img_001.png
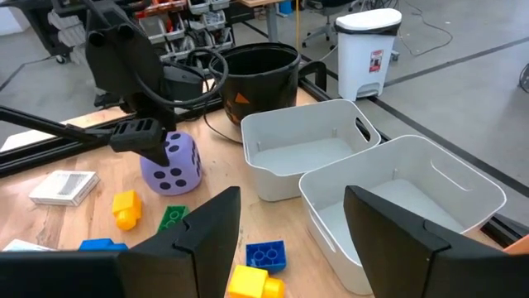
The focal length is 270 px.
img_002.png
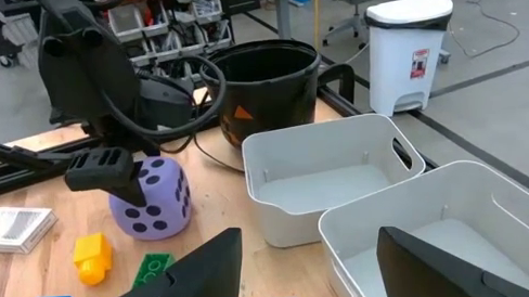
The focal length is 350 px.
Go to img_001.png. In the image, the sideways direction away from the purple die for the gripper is right.
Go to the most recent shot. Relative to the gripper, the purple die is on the left.
